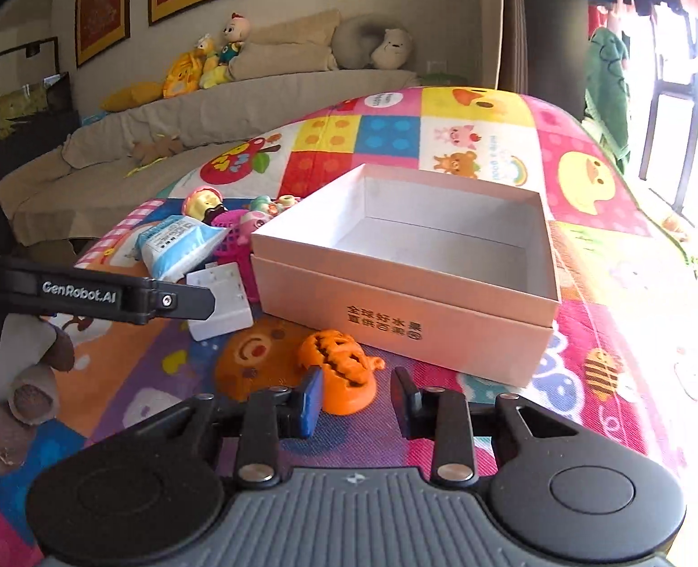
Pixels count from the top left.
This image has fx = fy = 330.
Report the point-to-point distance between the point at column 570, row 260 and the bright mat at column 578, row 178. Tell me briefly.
I get 22.8 centimetres.

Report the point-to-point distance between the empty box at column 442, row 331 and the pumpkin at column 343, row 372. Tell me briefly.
I get 6.3 centimetres.

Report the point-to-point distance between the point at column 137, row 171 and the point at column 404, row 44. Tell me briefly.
I get 118.3 centimetres.

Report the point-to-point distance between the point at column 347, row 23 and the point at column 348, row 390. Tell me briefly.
I get 142.3 centimetres.

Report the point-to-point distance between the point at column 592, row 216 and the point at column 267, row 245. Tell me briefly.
I get 48.0 centimetres.

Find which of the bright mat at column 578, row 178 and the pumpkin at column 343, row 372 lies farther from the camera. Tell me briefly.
The bright mat is more distant.

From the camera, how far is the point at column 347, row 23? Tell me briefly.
106.4 centimetres, roughly.

